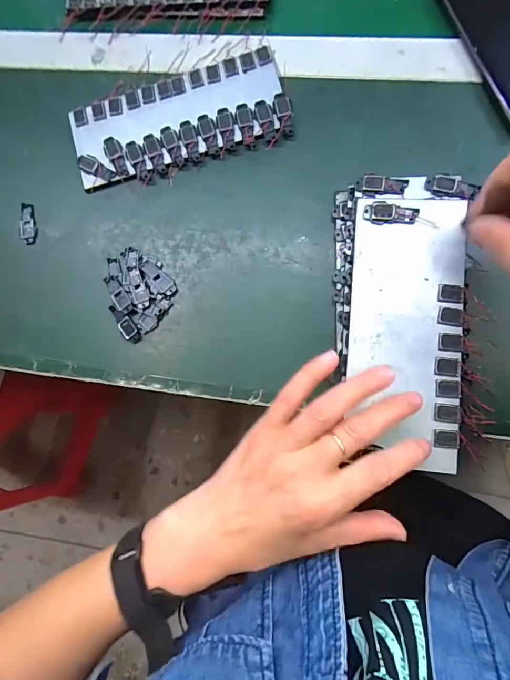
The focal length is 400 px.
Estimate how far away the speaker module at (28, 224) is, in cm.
38.3
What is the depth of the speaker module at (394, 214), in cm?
30.3
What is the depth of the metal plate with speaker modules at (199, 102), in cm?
37.2
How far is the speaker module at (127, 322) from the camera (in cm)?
35.8
